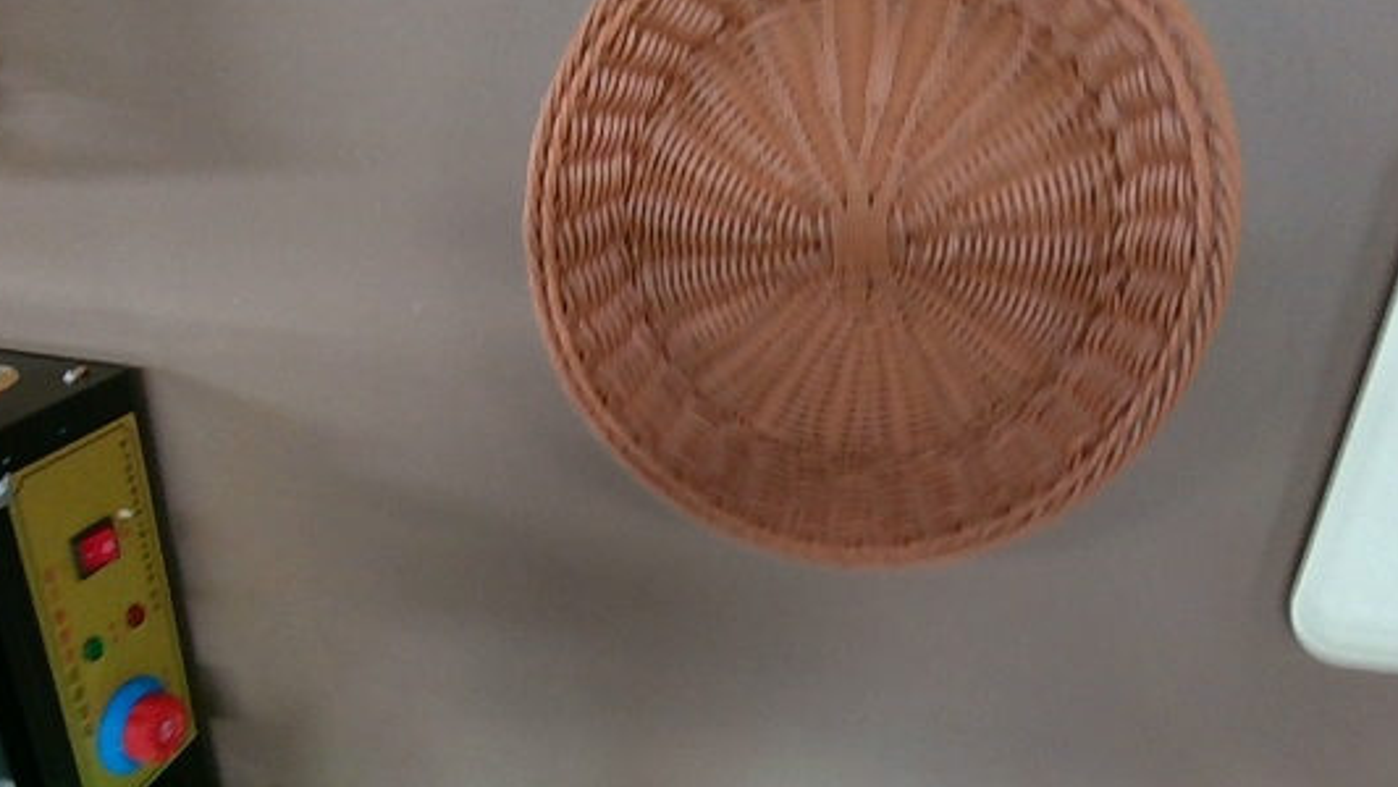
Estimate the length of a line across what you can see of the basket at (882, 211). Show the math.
Actual size ≈ 28.6 cm
Edge pixels: (525, 215), (1236, 215)
Size in pixels = 1236 − 525 = 711 px
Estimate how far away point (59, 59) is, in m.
0.51
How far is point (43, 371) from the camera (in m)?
0.55
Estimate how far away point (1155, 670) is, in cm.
54.5
